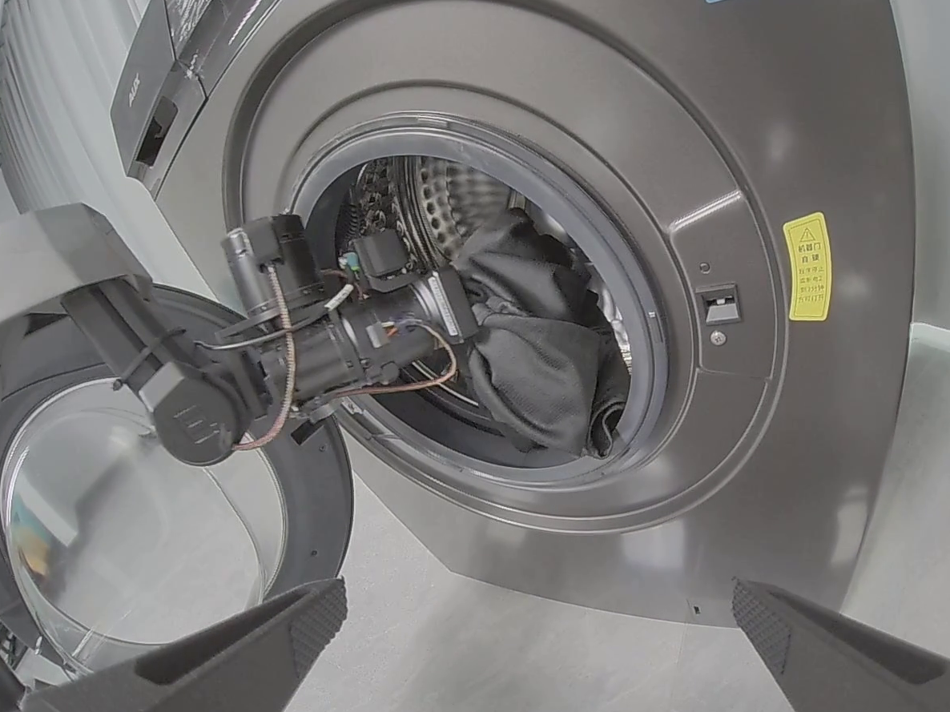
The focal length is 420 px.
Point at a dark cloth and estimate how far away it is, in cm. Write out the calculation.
Pixel: (542, 361)
Endpoints: (487, 222), (578, 455)
Apparent span = √((578 - 487)² + (455 - 222)²) = 250 px
Physical span ≈ 18.1 cm
Distance = focal length · physical span / apparent span = 420 · 18.1 / 250 = 30.4 cm
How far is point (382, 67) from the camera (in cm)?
18.8
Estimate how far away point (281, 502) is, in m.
0.39
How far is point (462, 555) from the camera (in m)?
0.61
